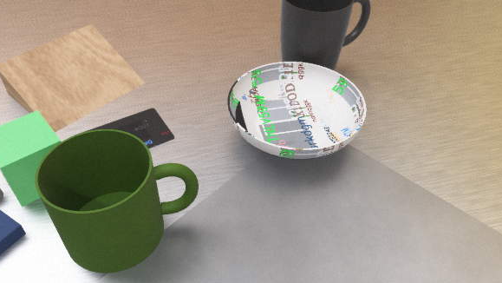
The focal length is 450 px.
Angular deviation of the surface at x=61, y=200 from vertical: 0°
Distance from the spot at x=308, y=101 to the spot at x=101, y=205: 0.23 m
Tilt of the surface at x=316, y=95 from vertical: 59°
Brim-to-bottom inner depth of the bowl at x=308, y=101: 0.03 m
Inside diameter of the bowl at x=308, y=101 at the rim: 0.13 m
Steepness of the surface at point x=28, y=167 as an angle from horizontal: 90°
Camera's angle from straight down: 46°
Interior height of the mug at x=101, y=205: 0.07 m
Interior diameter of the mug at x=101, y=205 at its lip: 0.08 m
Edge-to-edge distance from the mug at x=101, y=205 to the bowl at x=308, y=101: 0.07 m
